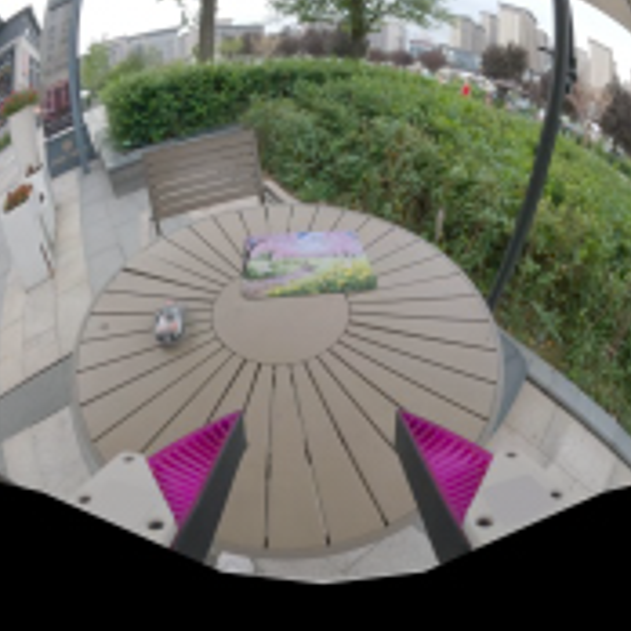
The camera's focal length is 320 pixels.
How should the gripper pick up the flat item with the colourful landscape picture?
Slide it gently until an edge overhangs the table, then pinch that edge between the fingers.
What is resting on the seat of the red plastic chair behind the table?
The chair behind the table isn't red; it's a brownish-grey slatted one.
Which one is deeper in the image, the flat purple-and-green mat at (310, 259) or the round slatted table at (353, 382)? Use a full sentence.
Of the pair the round slatted table at (353, 382) and the flat purple-and-green mat at (310, 259), the one farther out is the flat purple-and-green mat.
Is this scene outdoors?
Yes, it's outdoors.
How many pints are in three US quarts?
Six pints
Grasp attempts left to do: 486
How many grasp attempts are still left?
There are 486 grasp attempts left to do.
